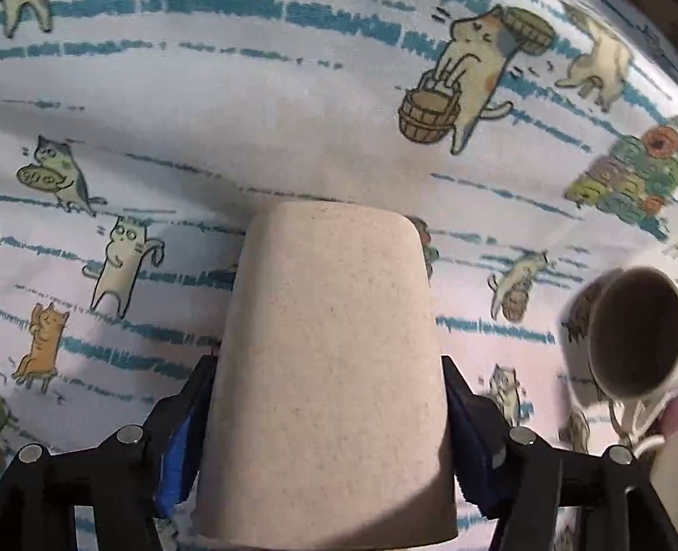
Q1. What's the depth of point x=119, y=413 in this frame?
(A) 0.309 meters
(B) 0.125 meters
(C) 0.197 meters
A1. (B) 0.125 meters

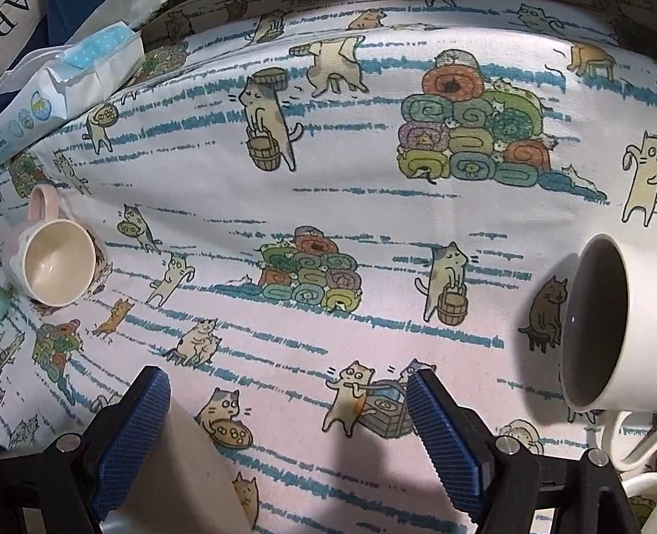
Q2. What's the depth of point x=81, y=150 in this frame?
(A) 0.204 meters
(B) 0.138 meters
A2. (A) 0.204 meters

